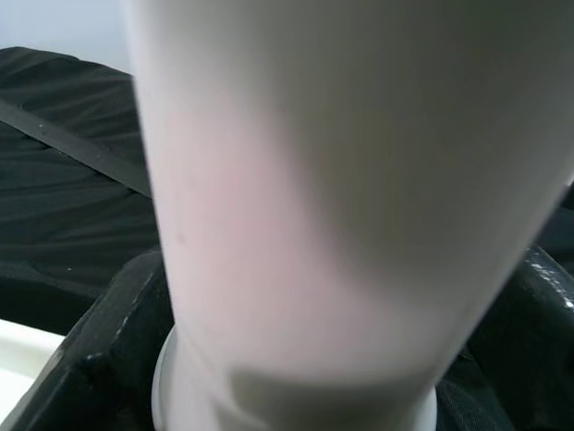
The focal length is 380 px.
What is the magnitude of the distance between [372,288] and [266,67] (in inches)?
1.65

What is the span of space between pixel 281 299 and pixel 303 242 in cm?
1.3

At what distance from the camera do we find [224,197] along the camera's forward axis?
64 millimetres

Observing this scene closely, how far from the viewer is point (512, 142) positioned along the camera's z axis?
0.06 meters

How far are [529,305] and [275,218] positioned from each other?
50 mm

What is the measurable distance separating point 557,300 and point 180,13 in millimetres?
80

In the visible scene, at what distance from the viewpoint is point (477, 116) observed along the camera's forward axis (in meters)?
0.06

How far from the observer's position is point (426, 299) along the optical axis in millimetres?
73

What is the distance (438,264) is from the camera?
6.9cm

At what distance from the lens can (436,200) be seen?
6.1 cm

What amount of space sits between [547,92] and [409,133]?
0.091ft

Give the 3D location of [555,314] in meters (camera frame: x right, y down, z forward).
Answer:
(0.047, 0.017, 0.065)

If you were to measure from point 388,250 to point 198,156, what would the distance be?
3.6cm

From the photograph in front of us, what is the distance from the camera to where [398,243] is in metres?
0.06

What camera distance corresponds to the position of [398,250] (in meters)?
0.07

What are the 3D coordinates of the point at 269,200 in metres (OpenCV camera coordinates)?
(-0.003, -0.003, 0.061)

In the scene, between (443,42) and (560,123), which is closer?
(443,42)

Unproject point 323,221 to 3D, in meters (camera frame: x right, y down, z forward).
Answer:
(0.006, 0.001, 0.062)

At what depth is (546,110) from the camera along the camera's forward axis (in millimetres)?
66

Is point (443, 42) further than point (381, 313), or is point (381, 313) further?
point (381, 313)
